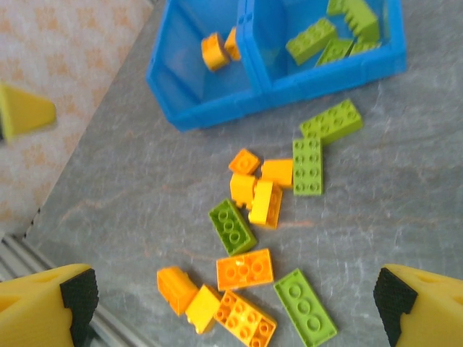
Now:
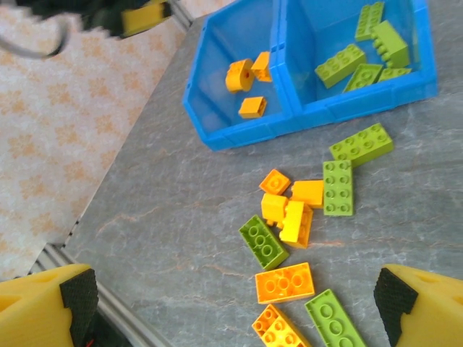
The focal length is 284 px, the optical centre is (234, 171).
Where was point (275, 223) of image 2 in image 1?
[244, 204]
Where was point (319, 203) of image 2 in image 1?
[288, 183]
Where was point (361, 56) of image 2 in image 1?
[332, 31]
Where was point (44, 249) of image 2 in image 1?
[3, 240]
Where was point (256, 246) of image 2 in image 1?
[224, 231]
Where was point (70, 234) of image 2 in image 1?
[31, 223]
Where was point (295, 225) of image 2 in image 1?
[264, 206]
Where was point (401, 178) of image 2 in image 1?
[369, 156]
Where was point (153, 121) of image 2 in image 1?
[118, 101]
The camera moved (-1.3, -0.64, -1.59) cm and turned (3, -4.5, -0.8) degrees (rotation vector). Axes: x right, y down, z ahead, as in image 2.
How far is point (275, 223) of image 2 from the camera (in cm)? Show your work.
In image 1: (244, 204)
Lens distortion: small
Without the rotation = (244, 204) rotated by (-3, 4.5, 0.8) degrees = (266, 220)
Parallax in x = 266 - 275 = -9 px, too small to triangulate
Estimated depth ≈ 36.4 cm
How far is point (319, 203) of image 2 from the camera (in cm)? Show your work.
In image 1: (288, 183)
Lens distortion: small
Without the rotation = (288, 183) rotated by (-3, 4.5, 0.8) degrees = (311, 199)
Parallax in x = 311 - 319 = -8 px, too small to triangulate
Estimated depth ≈ 33.1 cm
